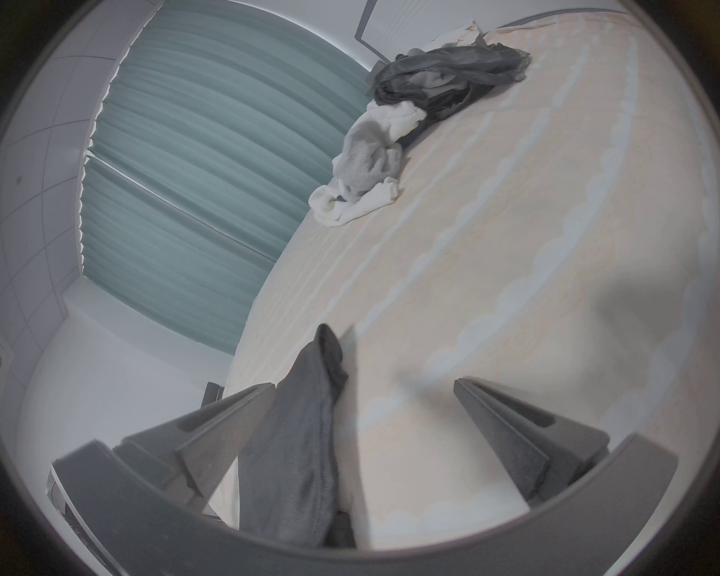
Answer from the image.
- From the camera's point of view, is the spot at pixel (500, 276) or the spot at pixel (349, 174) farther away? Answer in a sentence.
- The spot at pixel (349, 174) is the farther one.
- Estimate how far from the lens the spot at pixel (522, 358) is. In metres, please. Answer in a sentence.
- That's 0.070 meters.
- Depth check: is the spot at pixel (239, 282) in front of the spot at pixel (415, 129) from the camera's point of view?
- no
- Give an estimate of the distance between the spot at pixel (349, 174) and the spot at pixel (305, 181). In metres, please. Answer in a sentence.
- I get 1.330 meters.
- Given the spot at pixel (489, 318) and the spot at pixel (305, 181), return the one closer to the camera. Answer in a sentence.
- That would be the spot at pixel (489, 318).
